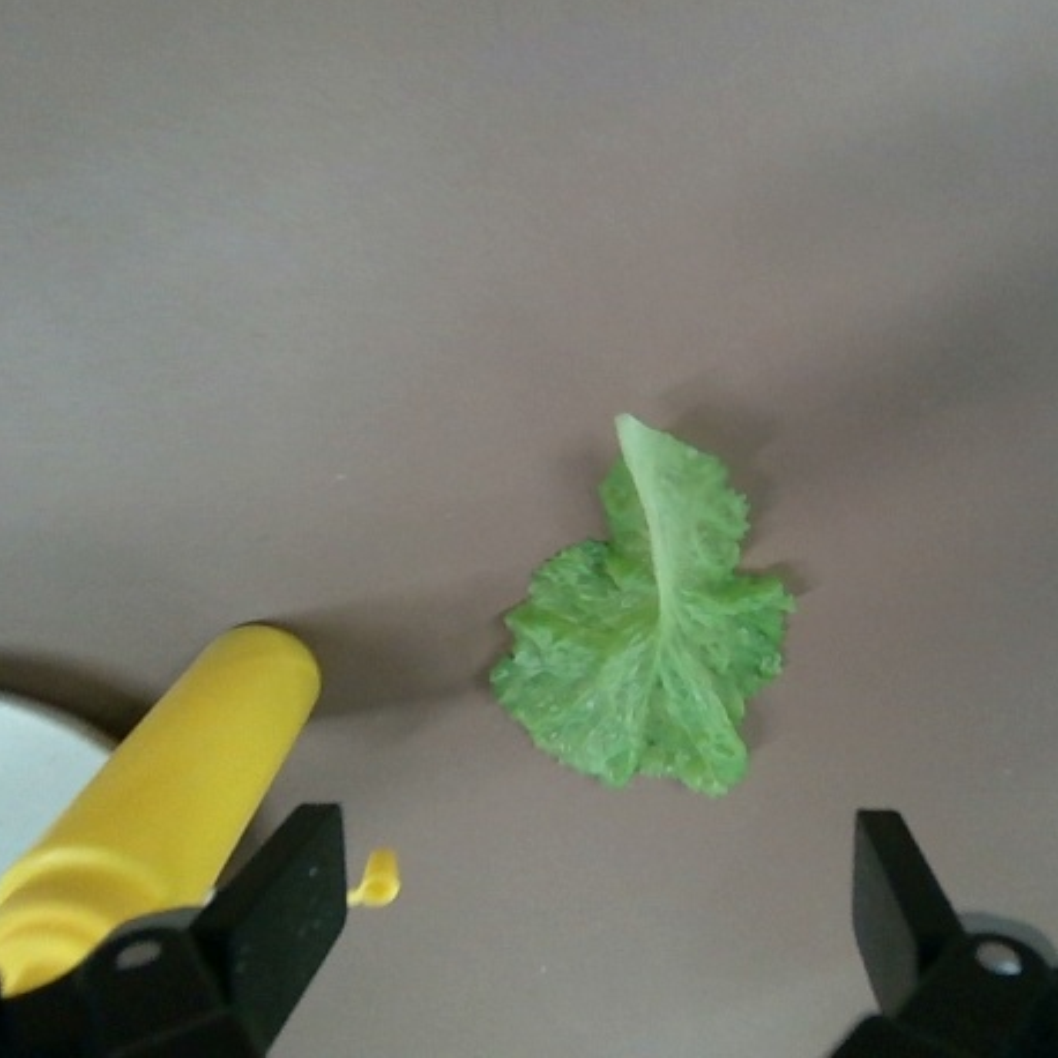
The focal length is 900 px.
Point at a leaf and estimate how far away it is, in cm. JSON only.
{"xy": [647, 643], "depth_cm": 35.2}
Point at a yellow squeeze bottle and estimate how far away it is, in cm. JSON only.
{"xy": [144, 839], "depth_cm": 23.8}
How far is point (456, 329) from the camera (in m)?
0.325
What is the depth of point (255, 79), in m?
0.294
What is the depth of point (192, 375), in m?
0.322
